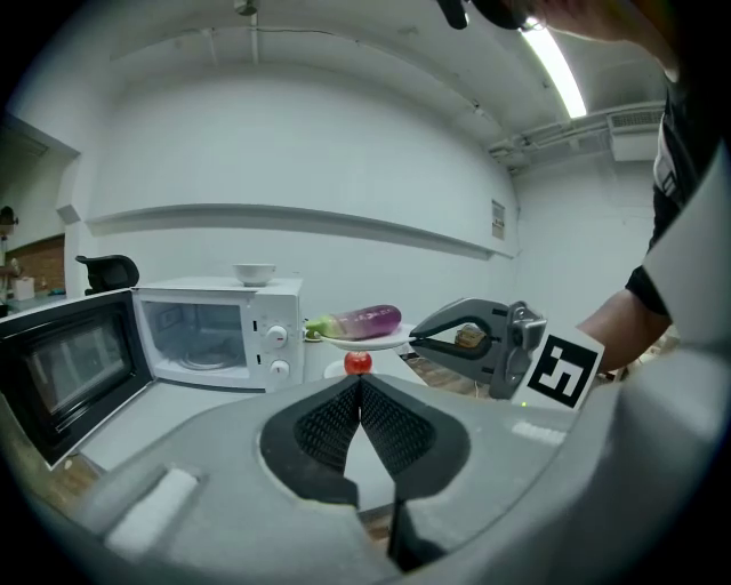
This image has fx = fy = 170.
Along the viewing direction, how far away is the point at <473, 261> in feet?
7.0
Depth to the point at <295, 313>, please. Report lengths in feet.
1.0
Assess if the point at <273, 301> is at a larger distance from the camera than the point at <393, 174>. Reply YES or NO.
NO
